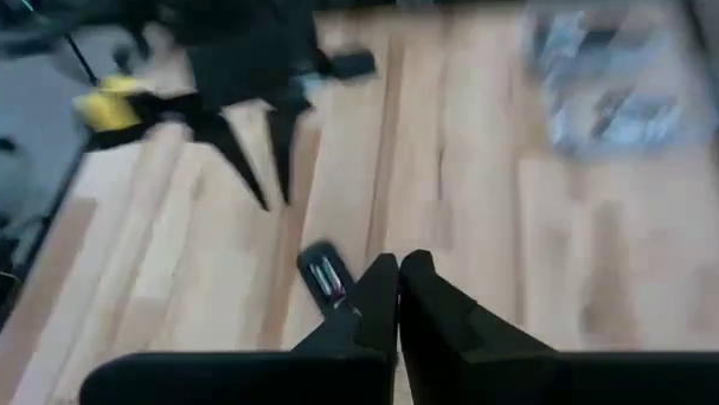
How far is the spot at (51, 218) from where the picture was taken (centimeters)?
roughly 47.4 cm

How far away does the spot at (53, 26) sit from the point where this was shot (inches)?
roughly 24.7 in

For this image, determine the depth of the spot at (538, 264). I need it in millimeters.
roughly 360 mm

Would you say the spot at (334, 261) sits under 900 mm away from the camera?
yes

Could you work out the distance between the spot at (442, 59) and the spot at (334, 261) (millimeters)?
roughly 295 mm

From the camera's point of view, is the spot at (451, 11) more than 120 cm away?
no

